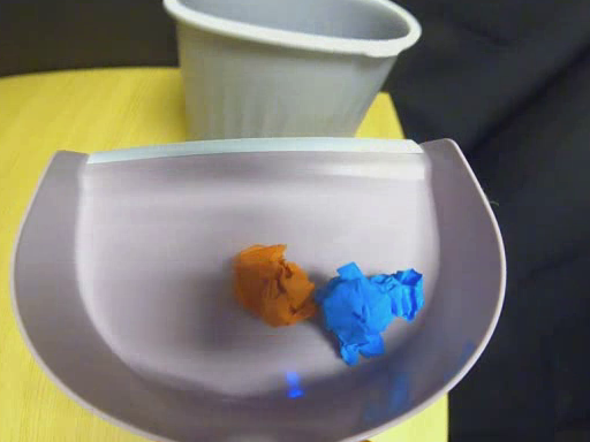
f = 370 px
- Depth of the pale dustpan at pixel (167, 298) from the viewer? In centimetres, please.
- around 16.0 centimetres
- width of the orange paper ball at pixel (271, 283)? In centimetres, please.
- around 3.4 centimetres
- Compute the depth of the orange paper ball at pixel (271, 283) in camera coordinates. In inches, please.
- around 6.2 inches
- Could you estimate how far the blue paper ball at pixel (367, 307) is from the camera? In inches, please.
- around 5.7 inches
